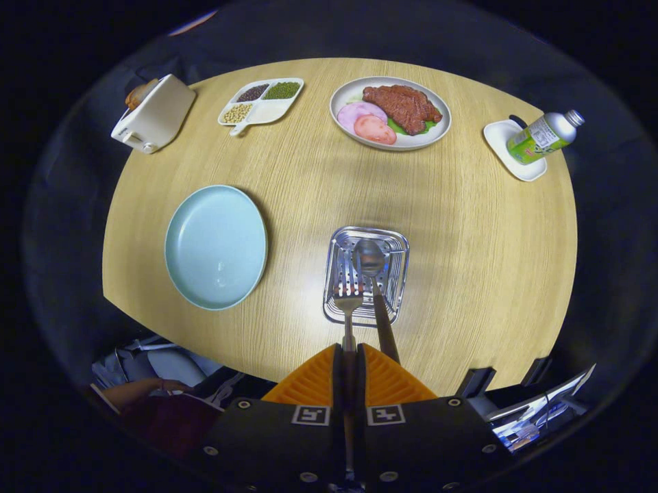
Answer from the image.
Range to the plate located at 216,247? Tell me briefly. Depth: 32.5cm.
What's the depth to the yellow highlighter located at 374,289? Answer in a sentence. I don't see the yellow highlighter anywhere in the frame.
